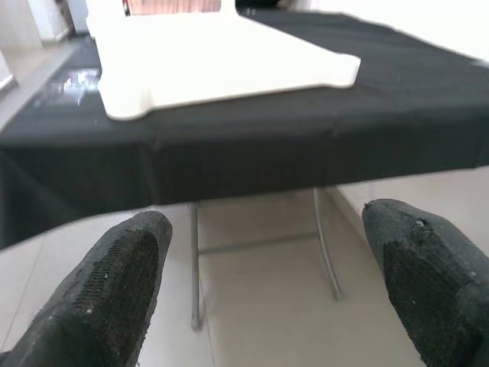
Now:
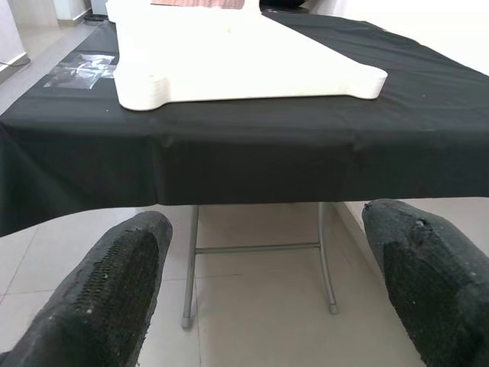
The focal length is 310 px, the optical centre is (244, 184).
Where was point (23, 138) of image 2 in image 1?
[19, 155]
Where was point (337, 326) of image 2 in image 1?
[343, 311]
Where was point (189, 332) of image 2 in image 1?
[200, 332]
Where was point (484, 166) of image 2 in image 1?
[460, 139]
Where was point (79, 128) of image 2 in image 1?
[70, 141]
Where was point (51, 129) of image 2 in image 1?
[45, 144]
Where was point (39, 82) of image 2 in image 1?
[29, 103]
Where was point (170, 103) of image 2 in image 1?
[155, 110]
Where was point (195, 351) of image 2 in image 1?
[207, 349]
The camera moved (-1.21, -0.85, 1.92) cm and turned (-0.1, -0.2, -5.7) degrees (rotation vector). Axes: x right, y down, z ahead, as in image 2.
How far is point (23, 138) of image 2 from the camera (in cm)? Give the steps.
Match in image 1: (19, 155)
Lens distortion: small
Without the rotation = (19, 155) rotated by (0.1, 0.2, 5.7) degrees = (25, 132)
Disparity in y = 132 − 138 = -6 px, too small to triangulate
Depth ≈ 28.5 cm
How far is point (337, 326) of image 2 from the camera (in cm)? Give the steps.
Match in image 1: (343, 311)
Lens distortion: small
Without the rotation = (343, 311) rotated by (0.1, 0.2, 5.7) degrees = (331, 320)
Disparity in x = 331 − 337 = -6 px, too small to triangulate
Depth ≈ 91.0 cm
